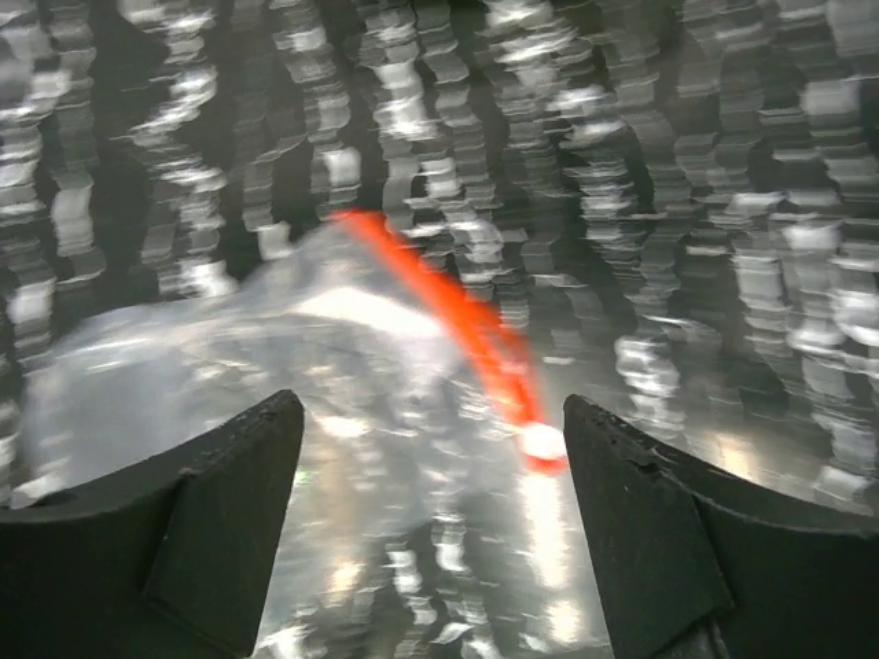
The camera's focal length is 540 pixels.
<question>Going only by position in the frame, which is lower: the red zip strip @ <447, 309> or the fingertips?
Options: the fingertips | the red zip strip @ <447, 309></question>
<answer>the fingertips</answer>
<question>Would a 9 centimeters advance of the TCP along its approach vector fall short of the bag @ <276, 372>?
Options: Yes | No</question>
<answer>Yes</answer>
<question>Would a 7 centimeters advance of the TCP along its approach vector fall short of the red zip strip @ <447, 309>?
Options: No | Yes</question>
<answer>Yes</answer>
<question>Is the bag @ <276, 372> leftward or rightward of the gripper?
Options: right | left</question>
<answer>left</answer>
